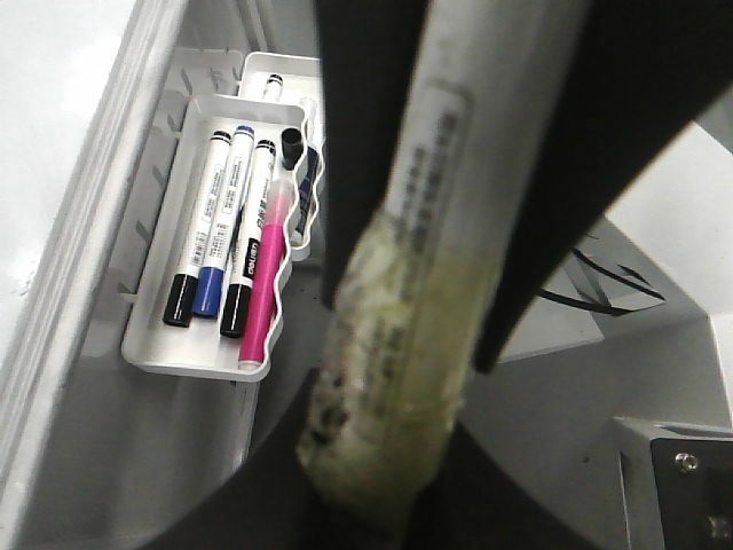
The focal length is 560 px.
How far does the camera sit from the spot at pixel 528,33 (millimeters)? 59 mm
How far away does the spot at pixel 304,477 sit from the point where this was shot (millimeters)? 75 mm
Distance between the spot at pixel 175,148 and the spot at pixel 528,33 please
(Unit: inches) 14.5 in
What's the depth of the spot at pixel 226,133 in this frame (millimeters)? 411 mm
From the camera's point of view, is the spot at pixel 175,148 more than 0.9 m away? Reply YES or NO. NO
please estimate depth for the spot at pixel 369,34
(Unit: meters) 0.064 m
